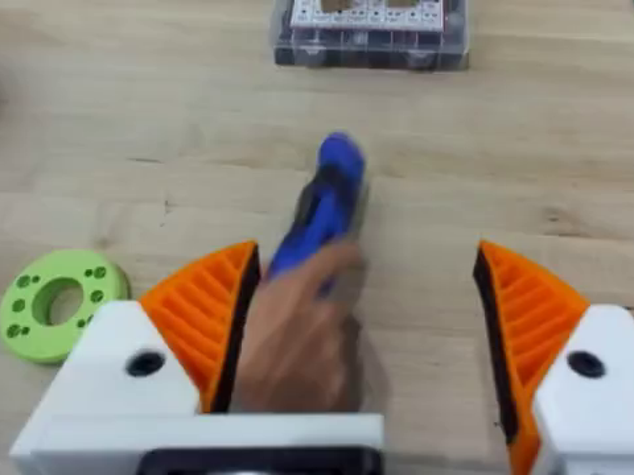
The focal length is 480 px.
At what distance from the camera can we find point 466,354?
1.360ft

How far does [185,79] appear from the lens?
1.423 feet

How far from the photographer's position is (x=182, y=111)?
43.4cm

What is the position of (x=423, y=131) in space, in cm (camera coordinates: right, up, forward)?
(9.3, 9.3, 41.7)

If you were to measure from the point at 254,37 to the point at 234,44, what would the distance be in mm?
18

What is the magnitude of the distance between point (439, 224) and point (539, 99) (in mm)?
141

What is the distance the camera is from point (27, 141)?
17.55 inches

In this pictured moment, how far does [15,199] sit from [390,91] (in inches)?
13.56

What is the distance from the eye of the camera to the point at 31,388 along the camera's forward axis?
446 mm

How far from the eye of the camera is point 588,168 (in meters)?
0.41

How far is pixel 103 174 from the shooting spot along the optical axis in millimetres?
440

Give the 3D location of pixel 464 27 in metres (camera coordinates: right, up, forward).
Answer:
(0.127, 0.182, 0.405)

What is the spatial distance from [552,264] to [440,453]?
192mm

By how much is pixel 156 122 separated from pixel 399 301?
26.6 centimetres

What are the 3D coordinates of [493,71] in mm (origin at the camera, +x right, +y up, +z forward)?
(155, 146, 412)

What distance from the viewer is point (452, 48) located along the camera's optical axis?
40.3 centimetres

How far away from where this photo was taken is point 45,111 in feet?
1.46

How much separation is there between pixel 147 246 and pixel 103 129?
0.359 feet
